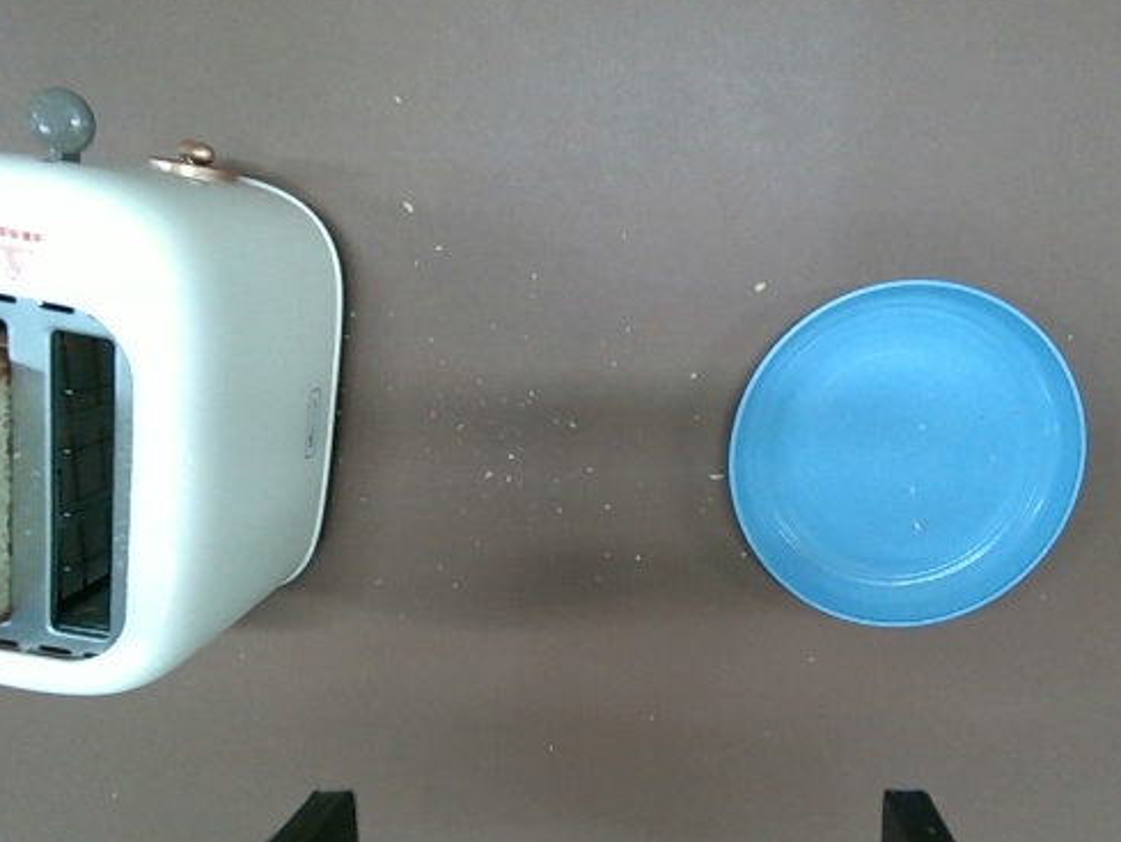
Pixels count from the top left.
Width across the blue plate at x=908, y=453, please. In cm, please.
about 20.1 centimeters
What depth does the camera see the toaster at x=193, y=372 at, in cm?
about 34.9 centimeters
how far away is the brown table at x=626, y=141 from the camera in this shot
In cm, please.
about 47.2 centimeters
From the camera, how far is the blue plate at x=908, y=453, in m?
about 0.511 meters
